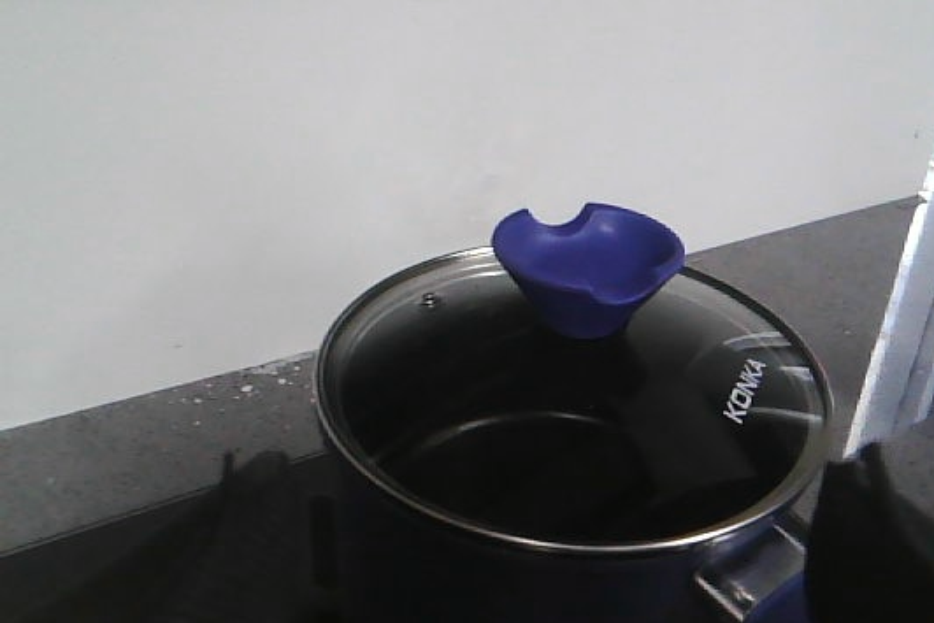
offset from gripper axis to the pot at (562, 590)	Right: 0.2 centimetres / down: 9.0 centimetres.
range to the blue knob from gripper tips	16.6 centimetres.
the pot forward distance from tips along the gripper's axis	9.2 centimetres.
